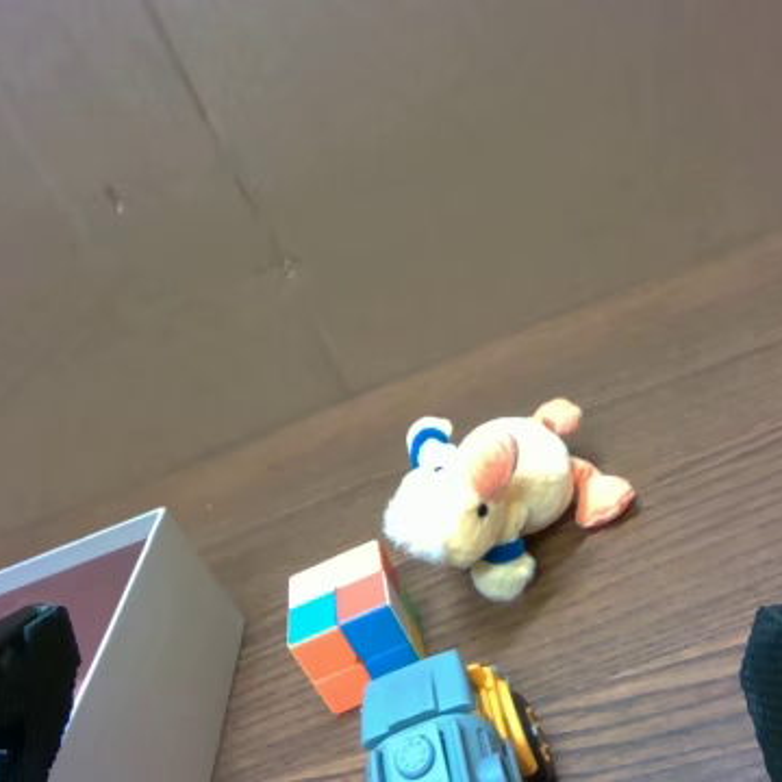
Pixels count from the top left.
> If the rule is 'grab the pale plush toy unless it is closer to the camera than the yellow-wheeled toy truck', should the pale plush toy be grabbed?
yes
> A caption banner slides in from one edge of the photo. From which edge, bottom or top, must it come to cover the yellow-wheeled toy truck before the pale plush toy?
bottom
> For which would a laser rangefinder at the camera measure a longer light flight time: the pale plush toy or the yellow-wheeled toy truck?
the pale plush toy
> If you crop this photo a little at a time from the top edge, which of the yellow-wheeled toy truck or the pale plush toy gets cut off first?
the pale plush toy
